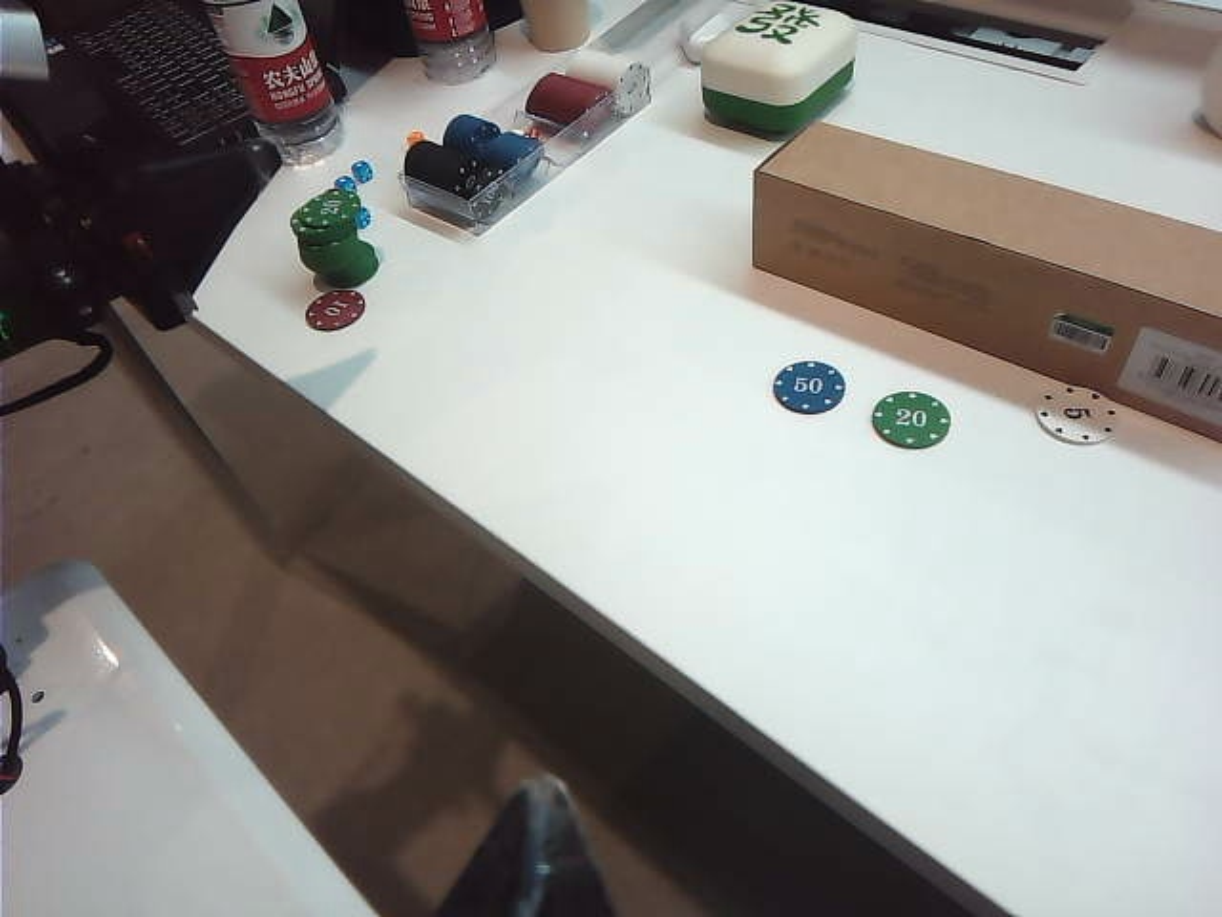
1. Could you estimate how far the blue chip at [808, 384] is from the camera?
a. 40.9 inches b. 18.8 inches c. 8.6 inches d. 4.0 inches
b
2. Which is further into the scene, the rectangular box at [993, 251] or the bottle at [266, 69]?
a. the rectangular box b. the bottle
b
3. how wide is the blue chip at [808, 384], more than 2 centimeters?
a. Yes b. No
a
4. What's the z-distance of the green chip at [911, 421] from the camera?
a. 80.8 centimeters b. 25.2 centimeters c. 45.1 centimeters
c
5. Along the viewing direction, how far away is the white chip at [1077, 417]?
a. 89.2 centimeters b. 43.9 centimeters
b
